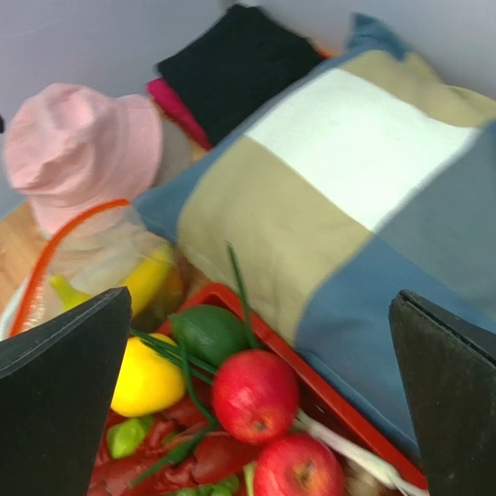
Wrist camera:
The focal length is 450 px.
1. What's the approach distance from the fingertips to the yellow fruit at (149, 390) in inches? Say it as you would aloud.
three inches
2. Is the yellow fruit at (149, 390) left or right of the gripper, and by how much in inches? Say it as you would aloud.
left four inches
